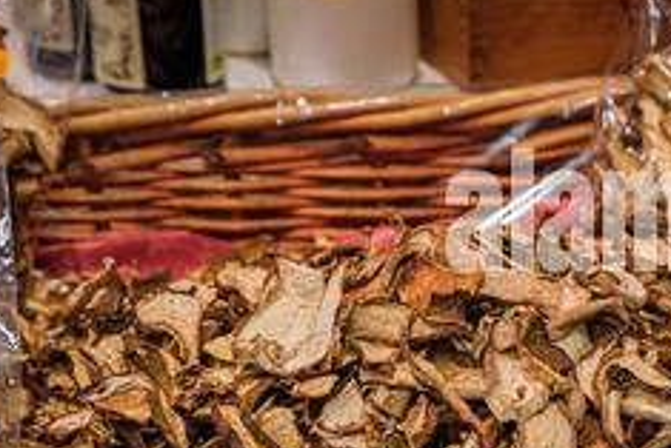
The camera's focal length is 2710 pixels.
[INFO] the wicker basket at (292, 161) depth value (meters): 1.3
